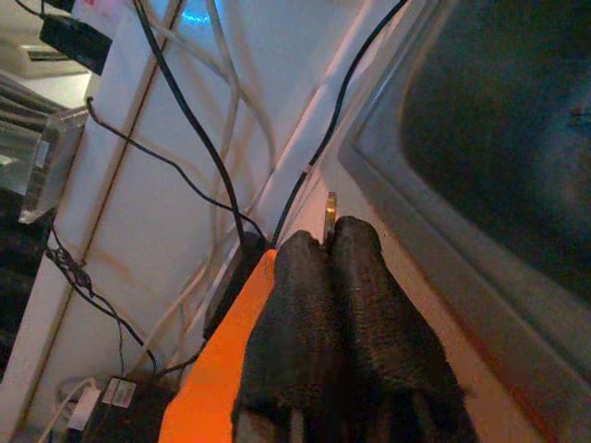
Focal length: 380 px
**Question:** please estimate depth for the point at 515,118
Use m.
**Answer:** 0.324m

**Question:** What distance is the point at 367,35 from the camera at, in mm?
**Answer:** 379mm

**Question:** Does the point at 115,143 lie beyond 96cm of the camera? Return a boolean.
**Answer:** false

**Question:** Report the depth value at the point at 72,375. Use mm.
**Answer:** 554mm

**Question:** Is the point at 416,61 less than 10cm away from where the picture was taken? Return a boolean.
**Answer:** false

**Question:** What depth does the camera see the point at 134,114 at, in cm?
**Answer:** 38.2cm

